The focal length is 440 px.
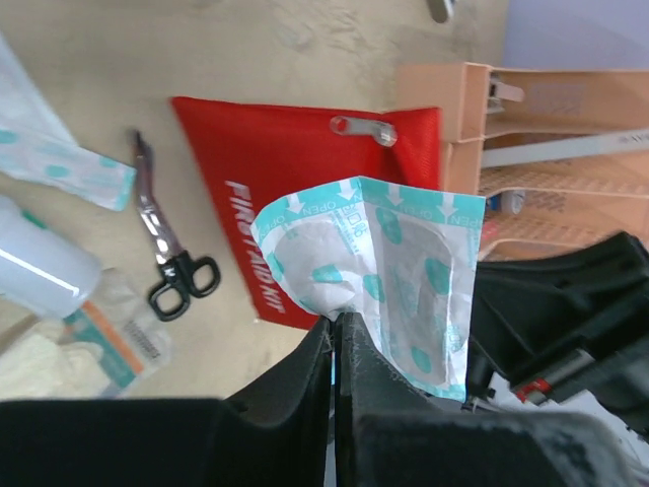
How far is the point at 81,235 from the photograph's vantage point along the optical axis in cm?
29.9

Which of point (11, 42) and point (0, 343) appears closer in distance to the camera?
point (11, 42)

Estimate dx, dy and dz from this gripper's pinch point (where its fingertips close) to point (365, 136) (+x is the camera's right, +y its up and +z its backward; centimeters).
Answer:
(1.4, 7.8, -6.1)

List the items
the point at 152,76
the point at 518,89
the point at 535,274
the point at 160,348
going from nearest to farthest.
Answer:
the point at 535,274, the point at 152,76, the point at 160,348, the point at 518,89

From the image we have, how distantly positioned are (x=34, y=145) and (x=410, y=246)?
0.797 ft

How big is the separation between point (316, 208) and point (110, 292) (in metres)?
0.25

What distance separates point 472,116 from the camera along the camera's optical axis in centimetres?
51.5

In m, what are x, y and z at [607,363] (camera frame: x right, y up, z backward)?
(0.146, -0.062, -0.209)

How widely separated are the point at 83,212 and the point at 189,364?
0.16 m

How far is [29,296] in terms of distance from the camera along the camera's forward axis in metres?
0.25

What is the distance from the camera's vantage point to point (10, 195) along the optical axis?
0.876 feet

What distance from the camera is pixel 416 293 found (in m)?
0.14

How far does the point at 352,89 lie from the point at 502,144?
260mm

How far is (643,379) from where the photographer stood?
212mm

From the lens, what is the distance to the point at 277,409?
0.244ft

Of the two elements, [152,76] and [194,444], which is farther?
[152,76]

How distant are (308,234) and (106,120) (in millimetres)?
234

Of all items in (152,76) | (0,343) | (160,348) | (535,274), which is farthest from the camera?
(160,348)

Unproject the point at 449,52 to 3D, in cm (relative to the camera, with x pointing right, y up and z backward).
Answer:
(17.3, 26.3, -58.5)

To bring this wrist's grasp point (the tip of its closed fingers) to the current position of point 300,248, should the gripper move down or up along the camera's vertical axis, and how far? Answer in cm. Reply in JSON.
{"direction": "up", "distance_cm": 2.5}

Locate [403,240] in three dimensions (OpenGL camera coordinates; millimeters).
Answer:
(23, 1, -124)

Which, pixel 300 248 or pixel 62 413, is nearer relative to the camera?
pixel 62 413

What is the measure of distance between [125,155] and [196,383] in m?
0.20

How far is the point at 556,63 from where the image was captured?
704mm

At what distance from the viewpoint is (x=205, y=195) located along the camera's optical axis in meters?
0.36

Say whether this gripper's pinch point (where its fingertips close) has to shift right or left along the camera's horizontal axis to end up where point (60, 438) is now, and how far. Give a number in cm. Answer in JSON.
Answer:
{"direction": "left", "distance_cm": 2.6}

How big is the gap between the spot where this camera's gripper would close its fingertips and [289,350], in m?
0.34
